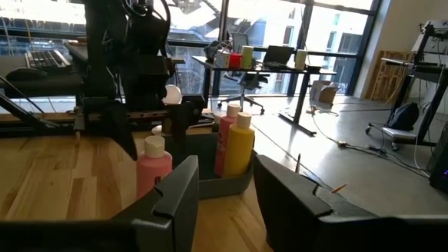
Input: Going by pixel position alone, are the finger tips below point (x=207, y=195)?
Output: Nope.
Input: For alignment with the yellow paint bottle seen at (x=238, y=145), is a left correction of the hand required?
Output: Nope.
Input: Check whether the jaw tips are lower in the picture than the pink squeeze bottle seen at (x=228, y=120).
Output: Yep.
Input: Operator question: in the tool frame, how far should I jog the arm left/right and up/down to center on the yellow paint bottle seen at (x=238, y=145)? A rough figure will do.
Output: Right: 5 cm, down: 15 cm.
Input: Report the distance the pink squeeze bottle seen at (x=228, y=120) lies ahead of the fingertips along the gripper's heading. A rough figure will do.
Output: 38 cm.
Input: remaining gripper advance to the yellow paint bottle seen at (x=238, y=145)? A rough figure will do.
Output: 33 cm.
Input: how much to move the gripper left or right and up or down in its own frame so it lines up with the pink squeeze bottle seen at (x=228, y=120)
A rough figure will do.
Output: Right: 3 cm, down: 12 cm.
